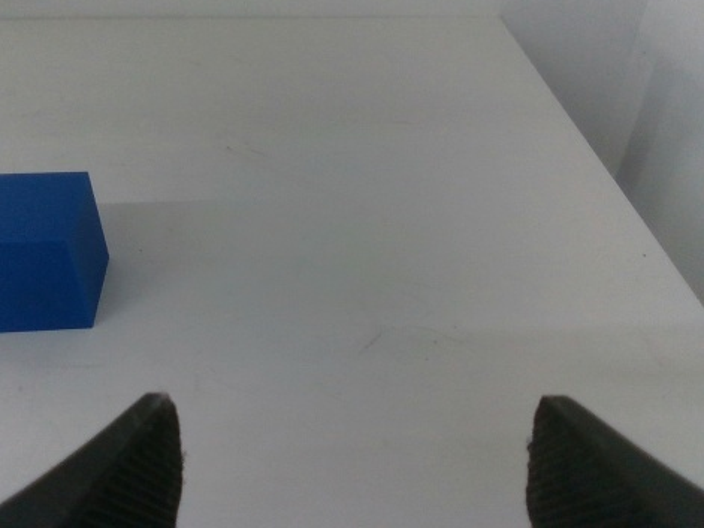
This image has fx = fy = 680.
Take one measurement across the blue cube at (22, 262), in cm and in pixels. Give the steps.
Real span ≈ 7.0 cm
Endpoints: (19, 174), (25, 331)
Apparent span = sqrt((25 - 19)^2 + (331 - 174)^2) = 157 px
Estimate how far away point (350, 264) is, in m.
0.343
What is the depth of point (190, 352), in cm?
29.5
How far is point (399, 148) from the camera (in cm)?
43.2
